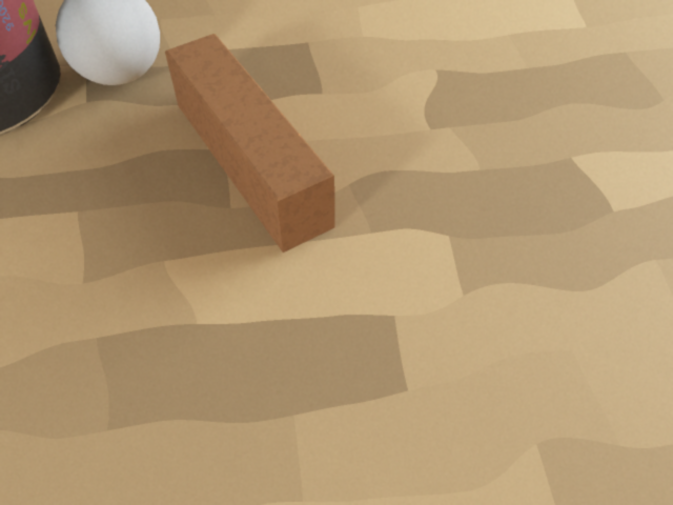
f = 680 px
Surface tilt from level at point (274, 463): 0 deg
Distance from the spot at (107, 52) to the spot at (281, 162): 9.3 cm
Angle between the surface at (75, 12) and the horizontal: 35 deg
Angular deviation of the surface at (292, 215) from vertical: 0 deg
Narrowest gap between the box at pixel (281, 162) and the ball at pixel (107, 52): 1.5 cm
